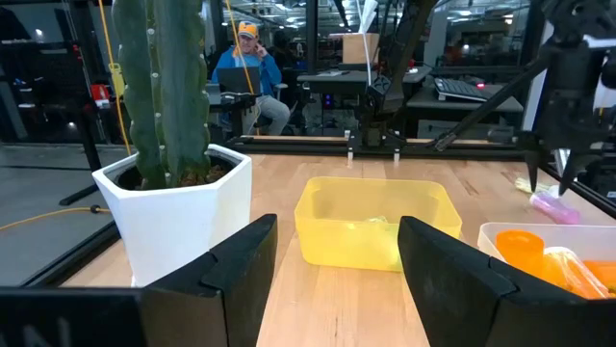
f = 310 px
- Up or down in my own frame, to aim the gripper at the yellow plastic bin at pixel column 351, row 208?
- down
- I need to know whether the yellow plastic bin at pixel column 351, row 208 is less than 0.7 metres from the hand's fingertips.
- yes
